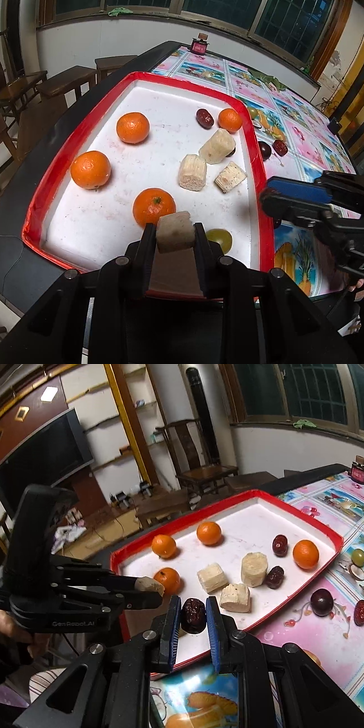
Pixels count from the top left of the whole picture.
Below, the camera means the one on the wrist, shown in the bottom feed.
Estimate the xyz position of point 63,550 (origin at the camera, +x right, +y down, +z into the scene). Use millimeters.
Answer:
(-1206, 25, 1480)

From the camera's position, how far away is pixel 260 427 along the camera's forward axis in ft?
4.324

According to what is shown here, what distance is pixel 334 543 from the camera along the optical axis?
180 millimetres

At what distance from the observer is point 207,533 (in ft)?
0.819

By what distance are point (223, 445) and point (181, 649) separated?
1997mm

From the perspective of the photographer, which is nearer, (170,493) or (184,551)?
(184,551)

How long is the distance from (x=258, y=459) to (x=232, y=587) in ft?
6.221

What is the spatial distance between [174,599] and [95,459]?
2.023 metres

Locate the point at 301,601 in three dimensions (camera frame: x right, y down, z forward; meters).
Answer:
(0.135, 0.062, 0.158)

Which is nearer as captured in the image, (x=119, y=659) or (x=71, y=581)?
(x=119, y=659)

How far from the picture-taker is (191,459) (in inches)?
60.74

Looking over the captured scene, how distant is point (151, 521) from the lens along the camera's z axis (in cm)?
137.3

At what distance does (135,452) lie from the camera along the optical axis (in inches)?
66.03

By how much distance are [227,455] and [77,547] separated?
74.20 inches

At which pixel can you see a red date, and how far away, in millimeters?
(193, 615), 111 millimeters

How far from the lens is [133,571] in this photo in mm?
268

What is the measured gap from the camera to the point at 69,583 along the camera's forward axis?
6.35 inches

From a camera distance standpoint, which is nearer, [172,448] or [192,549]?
[192,549]
